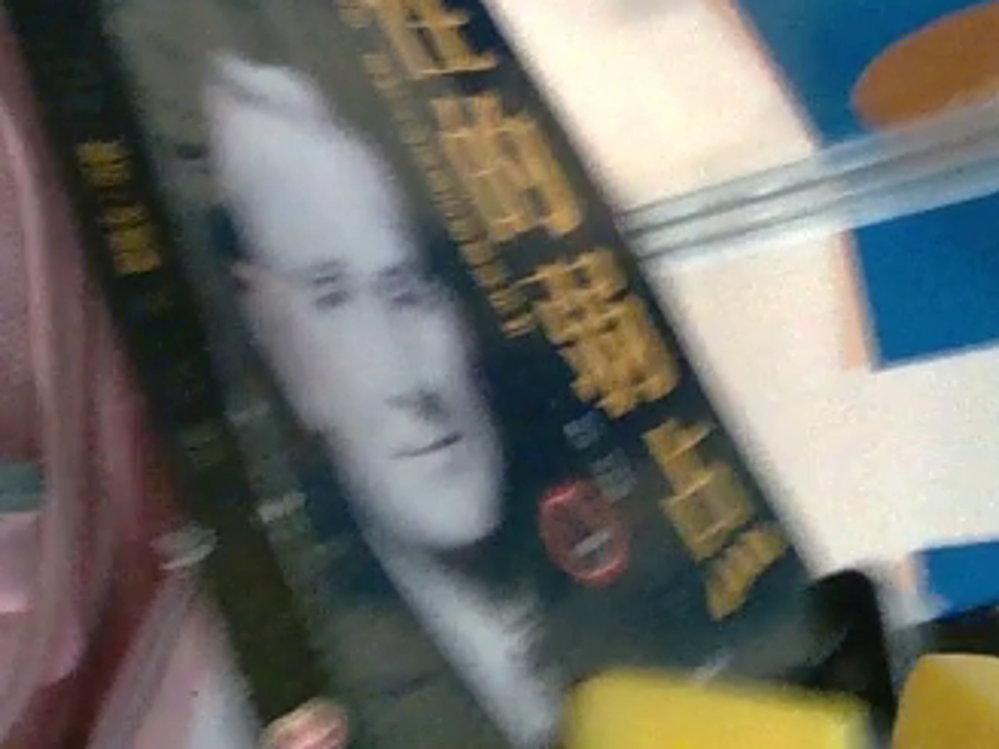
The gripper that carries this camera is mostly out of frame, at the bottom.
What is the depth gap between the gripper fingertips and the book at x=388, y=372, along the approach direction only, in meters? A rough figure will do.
0.07 meters
